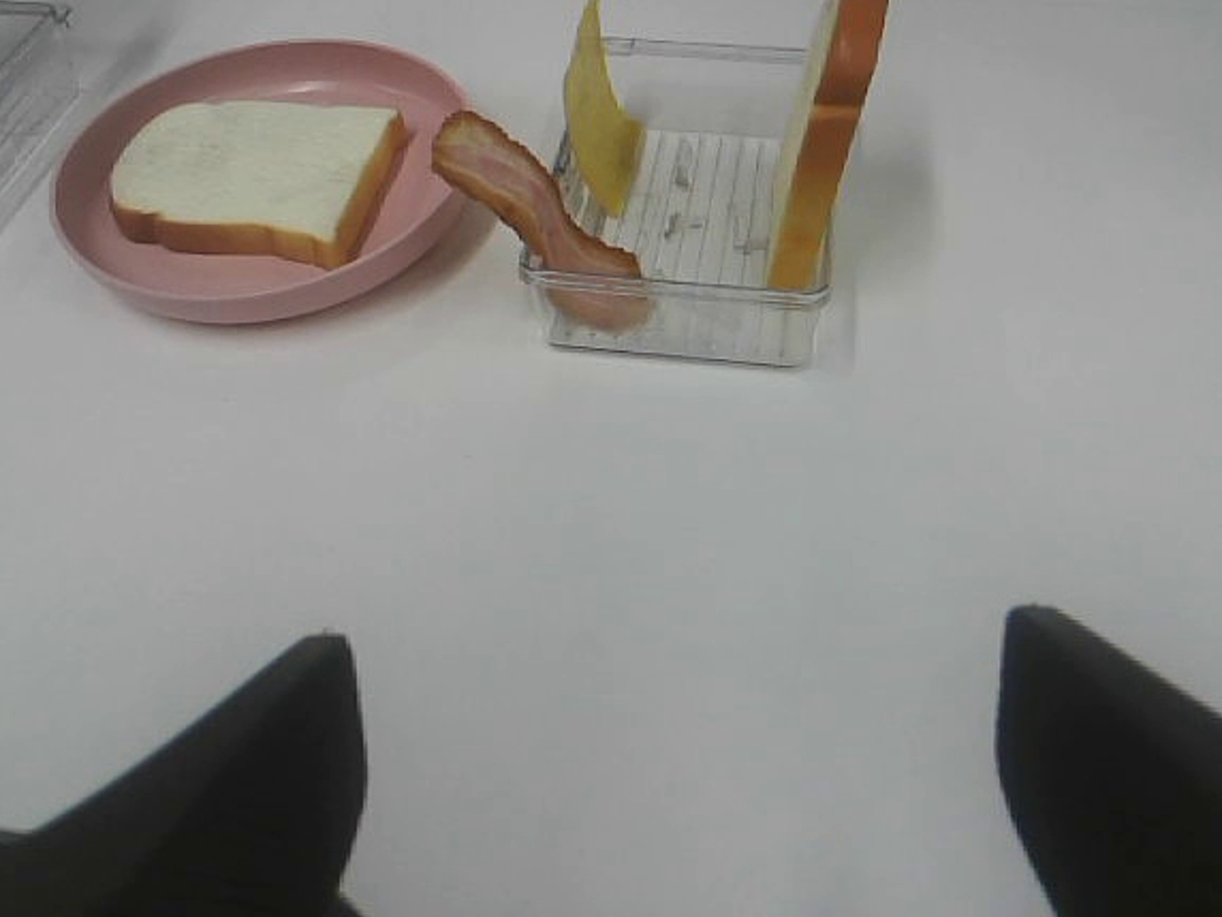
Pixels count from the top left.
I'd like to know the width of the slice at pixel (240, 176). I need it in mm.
About 133 mm, judging by the image.
